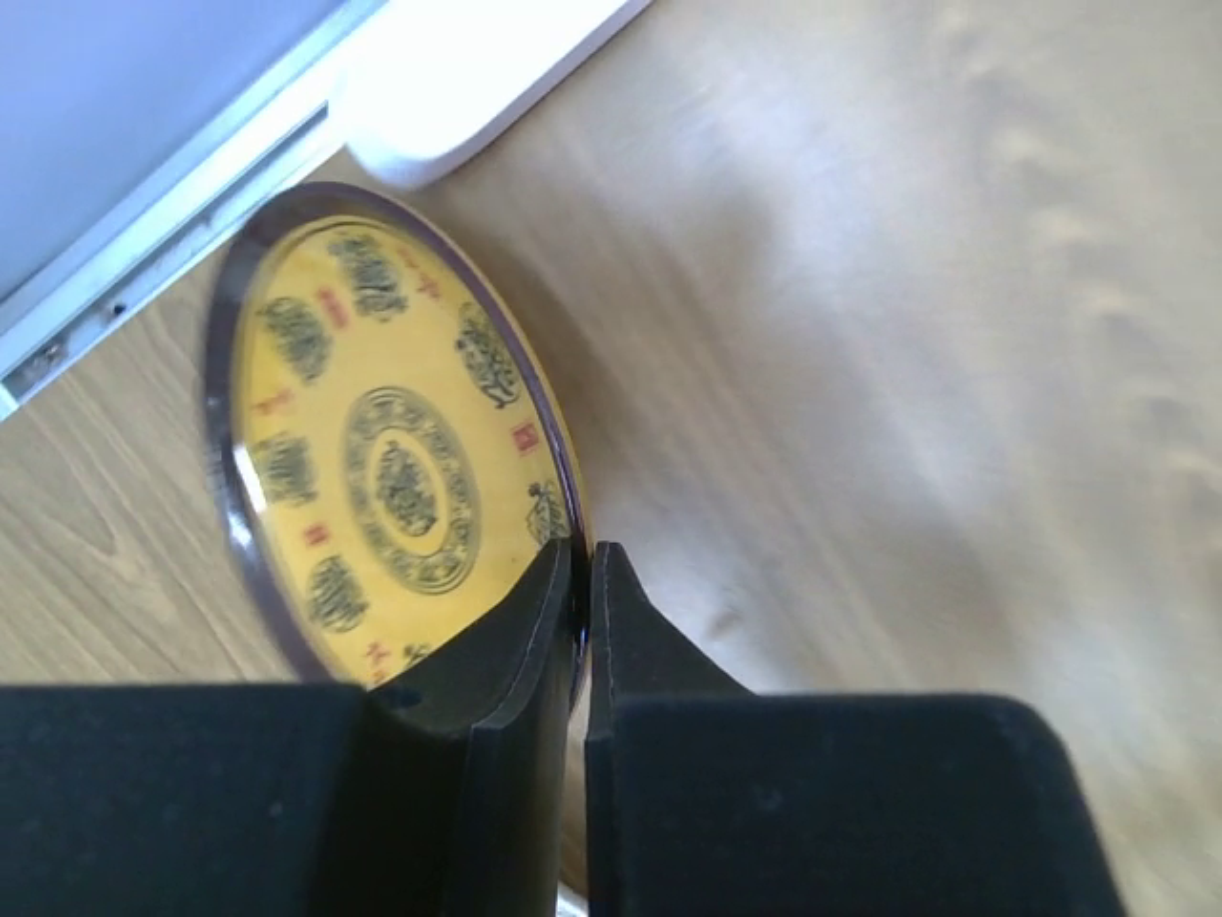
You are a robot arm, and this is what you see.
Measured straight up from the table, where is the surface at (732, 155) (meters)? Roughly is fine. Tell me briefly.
It's 0.00 meters up.

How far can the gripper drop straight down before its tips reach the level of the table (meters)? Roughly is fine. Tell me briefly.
The drop is 0.07 meters.

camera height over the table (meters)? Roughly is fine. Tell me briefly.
The camera is at 0.21 meters.

